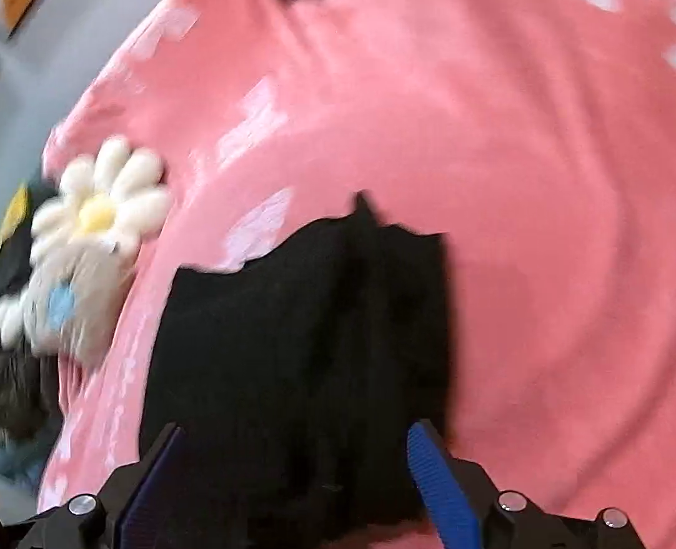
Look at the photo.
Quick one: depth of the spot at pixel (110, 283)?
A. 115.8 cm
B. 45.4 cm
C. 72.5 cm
C. 72.5 cm

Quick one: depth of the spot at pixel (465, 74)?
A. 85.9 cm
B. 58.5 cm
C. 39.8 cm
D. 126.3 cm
C. 39.8 cm

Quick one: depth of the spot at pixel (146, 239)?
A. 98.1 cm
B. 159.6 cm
A. 98.1 cm

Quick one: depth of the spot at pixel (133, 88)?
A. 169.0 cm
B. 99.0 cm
B. 99.0 cm

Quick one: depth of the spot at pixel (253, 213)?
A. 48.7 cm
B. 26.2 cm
A. 48.7 cm

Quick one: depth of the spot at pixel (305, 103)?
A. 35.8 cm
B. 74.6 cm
B. 74.6 cm

